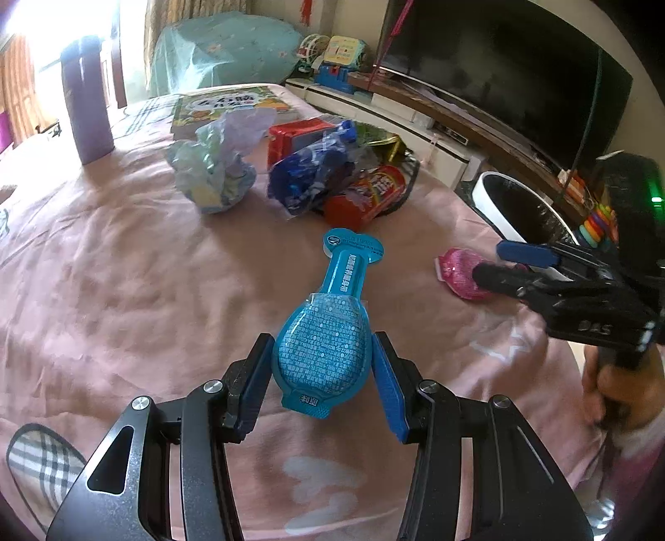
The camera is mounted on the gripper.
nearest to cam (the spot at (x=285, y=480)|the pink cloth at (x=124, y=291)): spot at (x=285, y=480)
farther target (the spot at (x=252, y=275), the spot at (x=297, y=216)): spot at (x=297, y=216)
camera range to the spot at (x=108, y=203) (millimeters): 180
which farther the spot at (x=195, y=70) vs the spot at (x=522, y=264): spot at (x=195, y=70)
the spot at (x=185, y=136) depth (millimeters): 236
